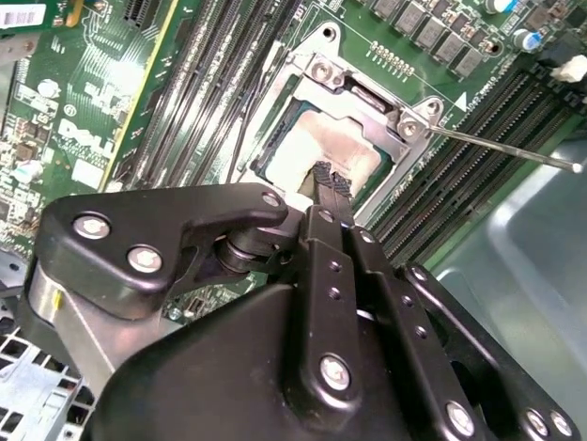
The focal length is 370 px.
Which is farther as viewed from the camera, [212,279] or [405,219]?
[405,219]

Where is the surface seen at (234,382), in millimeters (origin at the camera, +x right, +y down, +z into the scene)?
(-10, 27, 61)

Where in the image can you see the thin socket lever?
[502,149]

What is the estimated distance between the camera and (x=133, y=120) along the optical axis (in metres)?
0.142

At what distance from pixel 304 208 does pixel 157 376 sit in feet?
0.279

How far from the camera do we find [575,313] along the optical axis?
0.136 meters

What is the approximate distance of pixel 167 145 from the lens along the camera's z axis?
0.172 metres

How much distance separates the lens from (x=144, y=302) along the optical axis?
0.068 metres

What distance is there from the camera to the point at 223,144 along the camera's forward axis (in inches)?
6.80

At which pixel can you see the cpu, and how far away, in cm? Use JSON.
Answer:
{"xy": [309, 146], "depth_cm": 16.7}

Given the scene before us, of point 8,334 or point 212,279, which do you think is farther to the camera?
point 8,334

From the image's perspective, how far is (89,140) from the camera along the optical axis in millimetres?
175

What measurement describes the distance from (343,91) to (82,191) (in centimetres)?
13.9

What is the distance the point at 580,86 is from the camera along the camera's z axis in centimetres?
14.4

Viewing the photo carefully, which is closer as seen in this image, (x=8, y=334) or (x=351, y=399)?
(x=351, y=399)

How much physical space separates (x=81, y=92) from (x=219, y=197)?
110 mm

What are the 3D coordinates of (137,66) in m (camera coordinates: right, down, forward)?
(-0.067, -0.066, 0.157)

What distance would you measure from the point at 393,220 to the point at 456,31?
9.0 centimetres

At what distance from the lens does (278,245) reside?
0.112 metres
